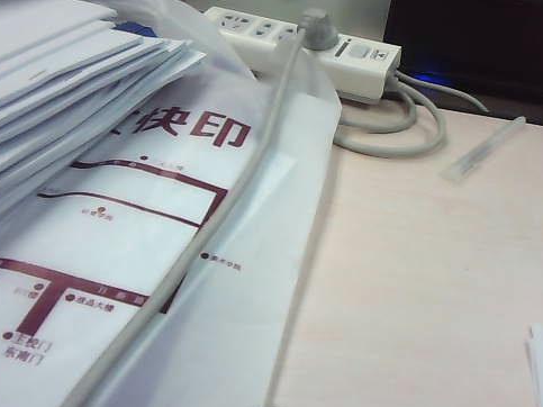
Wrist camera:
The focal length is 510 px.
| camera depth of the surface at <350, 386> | 23 cm |
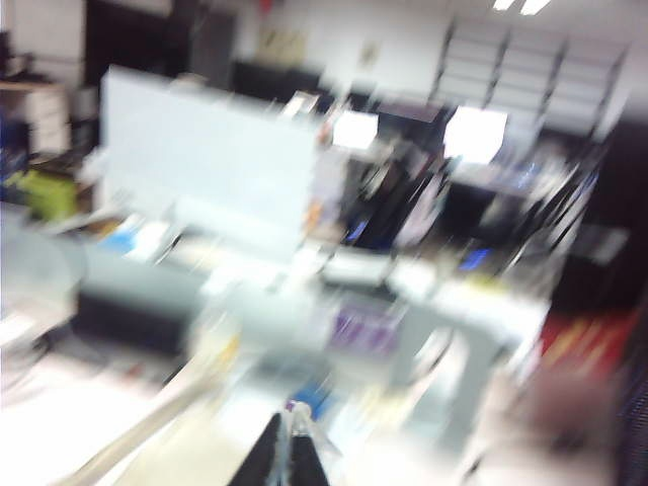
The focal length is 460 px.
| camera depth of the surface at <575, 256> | 87 cm |
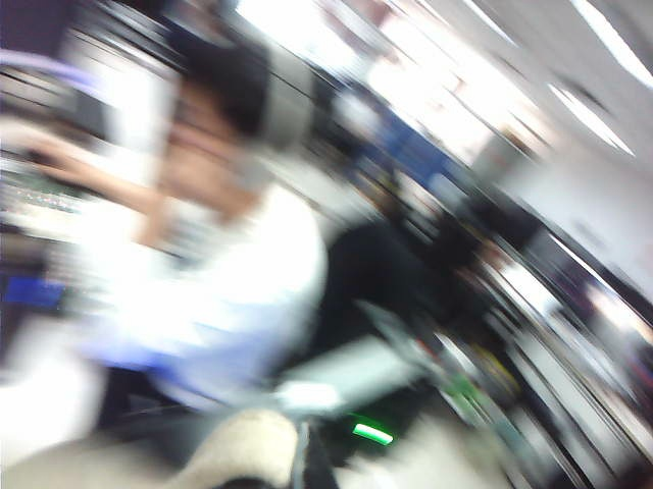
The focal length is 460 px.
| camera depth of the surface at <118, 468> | 21 cm |
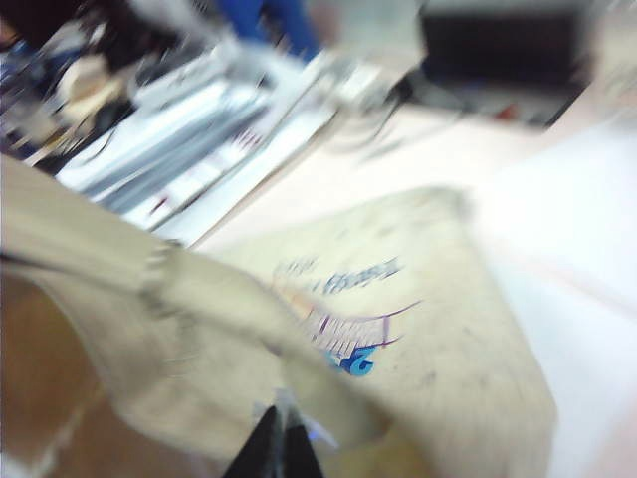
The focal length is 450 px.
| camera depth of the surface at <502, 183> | 47 cm |
